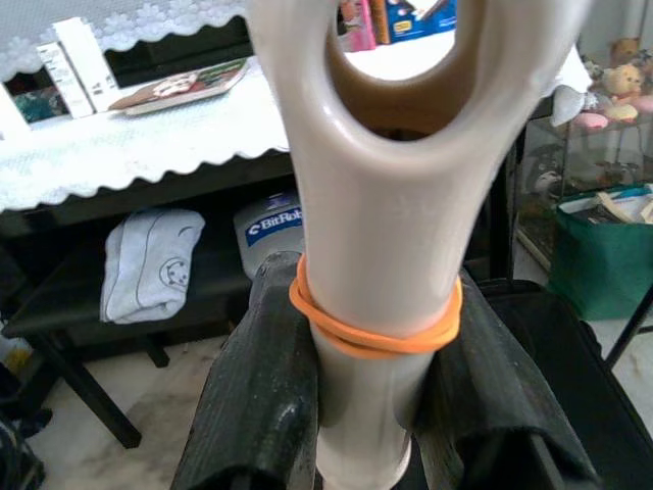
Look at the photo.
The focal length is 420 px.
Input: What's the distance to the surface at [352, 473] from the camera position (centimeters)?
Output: 8.6
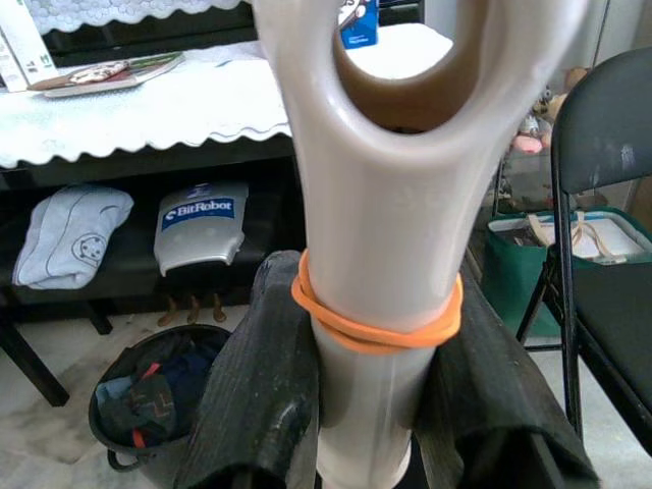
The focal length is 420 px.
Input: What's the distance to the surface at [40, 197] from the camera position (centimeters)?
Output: 88.8
